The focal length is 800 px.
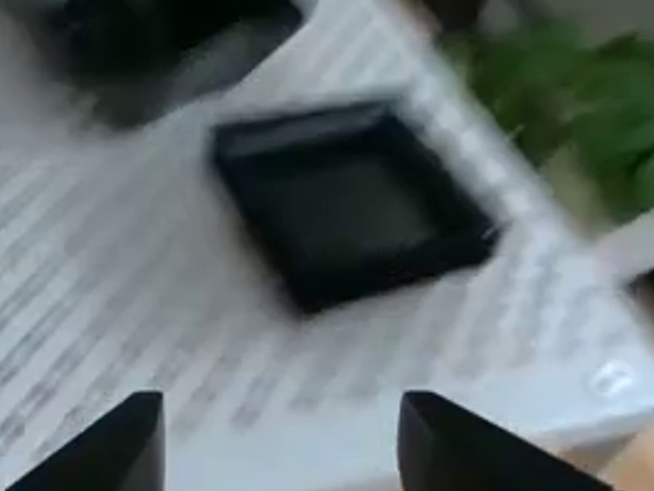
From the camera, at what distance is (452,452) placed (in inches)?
3.43

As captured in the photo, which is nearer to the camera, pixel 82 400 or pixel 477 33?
pixel 82 400

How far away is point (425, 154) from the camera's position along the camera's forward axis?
0.788 ft

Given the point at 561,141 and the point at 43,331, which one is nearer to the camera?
the point at 43,331

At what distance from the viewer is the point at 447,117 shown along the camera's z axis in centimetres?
30.3

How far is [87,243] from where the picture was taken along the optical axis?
0.223 meters

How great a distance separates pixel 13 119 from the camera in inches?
9.97

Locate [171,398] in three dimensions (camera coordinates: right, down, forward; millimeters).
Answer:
(-39, 38, 194)

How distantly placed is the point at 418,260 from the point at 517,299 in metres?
0.046

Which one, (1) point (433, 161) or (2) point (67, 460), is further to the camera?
(1) point (433, 161)

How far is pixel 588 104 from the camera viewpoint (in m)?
0.375

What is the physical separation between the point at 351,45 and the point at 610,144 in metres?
0.123

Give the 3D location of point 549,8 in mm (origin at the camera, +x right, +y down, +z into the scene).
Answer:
(665, -723, 2603)

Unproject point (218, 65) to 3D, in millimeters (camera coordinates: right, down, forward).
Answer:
(-35, -57, 255)

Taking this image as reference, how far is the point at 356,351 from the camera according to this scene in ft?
0.712

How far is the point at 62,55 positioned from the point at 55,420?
10.8cm

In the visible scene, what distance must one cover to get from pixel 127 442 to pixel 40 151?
18.3 centimetres

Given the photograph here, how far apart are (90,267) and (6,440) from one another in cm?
5.8

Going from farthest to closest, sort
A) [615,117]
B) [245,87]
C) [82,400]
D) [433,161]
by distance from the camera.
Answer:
[615,117] → [245,87] → [433,161] → [82,400]

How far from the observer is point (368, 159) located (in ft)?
0.812

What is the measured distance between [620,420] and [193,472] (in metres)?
0.117

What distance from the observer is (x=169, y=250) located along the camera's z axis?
228 millimetres

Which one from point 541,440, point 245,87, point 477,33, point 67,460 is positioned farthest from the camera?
point 477,33
